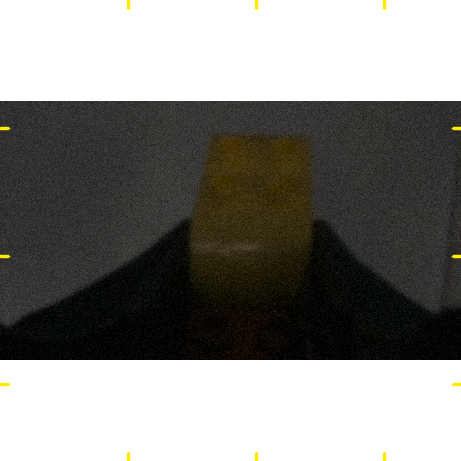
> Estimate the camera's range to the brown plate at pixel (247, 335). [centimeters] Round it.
12 centimetres
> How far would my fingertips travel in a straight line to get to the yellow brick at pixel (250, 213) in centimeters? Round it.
3 centimetres
